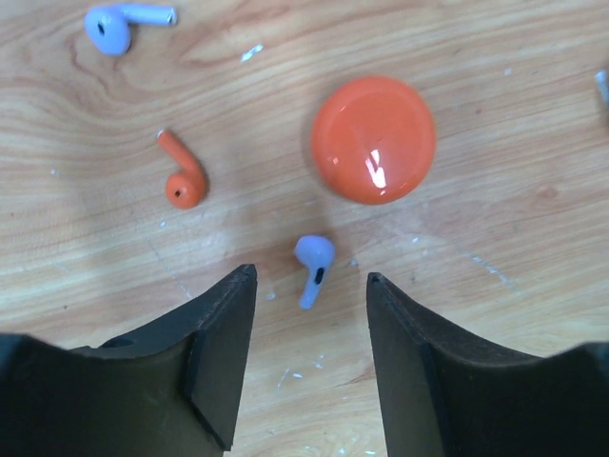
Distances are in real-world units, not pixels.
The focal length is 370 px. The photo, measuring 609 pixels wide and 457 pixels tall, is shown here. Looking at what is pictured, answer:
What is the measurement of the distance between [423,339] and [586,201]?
13.9cm

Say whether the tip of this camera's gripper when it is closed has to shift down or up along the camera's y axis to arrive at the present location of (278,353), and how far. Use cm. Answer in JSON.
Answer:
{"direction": "down", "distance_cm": 3.7}

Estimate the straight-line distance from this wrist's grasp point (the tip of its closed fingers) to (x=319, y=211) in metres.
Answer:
0.030

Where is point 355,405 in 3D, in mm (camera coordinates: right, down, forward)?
(21, 82, 176)

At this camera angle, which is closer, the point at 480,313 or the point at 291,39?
the point at 291,39

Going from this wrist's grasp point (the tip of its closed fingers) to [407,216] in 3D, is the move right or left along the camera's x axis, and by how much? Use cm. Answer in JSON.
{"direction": "right", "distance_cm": 4.4}

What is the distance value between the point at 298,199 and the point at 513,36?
0.115m

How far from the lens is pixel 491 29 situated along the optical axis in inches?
6.11

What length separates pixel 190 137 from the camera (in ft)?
0.509

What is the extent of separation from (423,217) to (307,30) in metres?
0.093

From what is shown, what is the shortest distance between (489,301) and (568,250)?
4.3 cm

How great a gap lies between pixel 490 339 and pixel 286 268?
0.102 m

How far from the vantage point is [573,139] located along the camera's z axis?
0.163 meters

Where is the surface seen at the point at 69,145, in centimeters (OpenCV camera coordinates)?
(-10.0, -3.6, 15.3)

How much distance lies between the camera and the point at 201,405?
0.085 metres

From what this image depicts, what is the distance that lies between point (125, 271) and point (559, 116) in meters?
0.203

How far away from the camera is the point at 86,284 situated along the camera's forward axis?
0.530 ft

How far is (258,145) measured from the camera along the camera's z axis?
15.7cm

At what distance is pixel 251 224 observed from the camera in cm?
16.1

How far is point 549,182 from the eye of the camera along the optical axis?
166mm

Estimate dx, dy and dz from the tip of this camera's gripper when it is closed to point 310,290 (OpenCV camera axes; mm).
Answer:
(1, 7, 12)

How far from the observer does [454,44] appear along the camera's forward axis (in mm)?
155

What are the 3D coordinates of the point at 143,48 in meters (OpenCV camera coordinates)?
(-0.068, -0.074, 0.149)

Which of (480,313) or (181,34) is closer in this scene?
(181,34)
